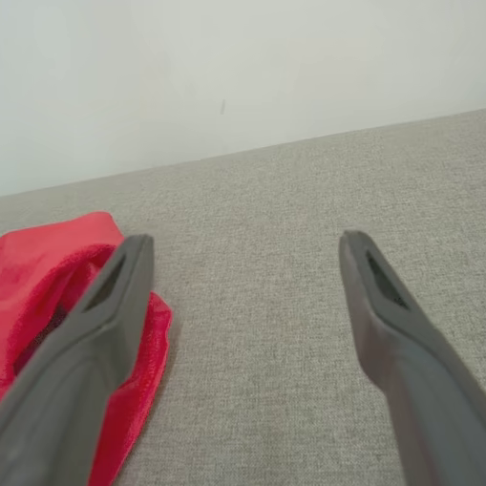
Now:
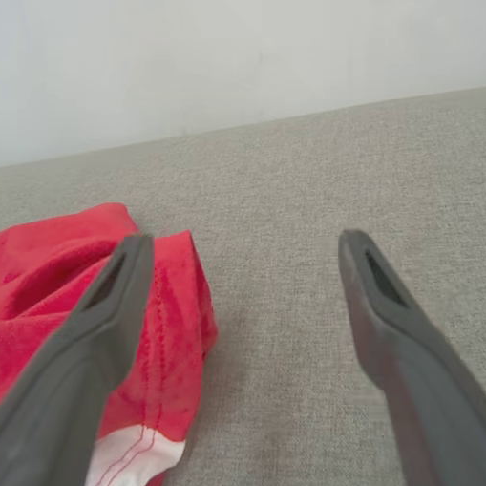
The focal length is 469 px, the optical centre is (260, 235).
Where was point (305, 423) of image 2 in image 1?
[278, 367]
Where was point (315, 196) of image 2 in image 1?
[279, 204]
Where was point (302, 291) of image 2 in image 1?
[271, 274]
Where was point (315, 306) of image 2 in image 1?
[283, 283]
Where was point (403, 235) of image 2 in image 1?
[353, 228]
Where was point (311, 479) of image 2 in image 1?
[286, 405]
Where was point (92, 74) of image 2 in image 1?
[69, 116]
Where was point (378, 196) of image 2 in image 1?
[332, 201]
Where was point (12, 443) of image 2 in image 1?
on the gripper
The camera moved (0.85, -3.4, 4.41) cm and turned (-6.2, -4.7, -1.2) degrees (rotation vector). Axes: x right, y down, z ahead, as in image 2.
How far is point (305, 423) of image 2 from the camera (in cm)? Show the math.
Same point in image 1: (278, 367)
Lens distortion: small
With the camera's turn undone = (278, 367) rotated by (6.2, 4.7, 1.2) degrees = (314, 315)
Shift in y = 315 − 423 = -108 px
Pixels from centre = 315 − 235 = 80 px
Depth = (focal length × move down − pixels from centre × move ahead) / shift = (469 × (-3.4) − 80 × 4.41) / (-108) = (-1594.6 − 352.8) / (-108) = -1947.4 / (-108) = 18.0 cm
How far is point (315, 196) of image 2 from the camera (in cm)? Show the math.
Same point in image 1: (279, 204)
Lens distortion: small
With the camera's turn undone = (279, 204) rotated by (6.2, 4.7, 1.2) degrees = (319, 153)
Shift in y = 153 − 196 = -43 px
Pixels from centre = 153 − 235 = -82 px
Depth = (focal length × move down − pixels from centre × move ahead) / shift = (469 × (-3.4) − (-82) × 4.41) / (-43) = (-1594.6 − (-361.62)) / (-43) = -1232.98 / (-43) = 28.7 cm
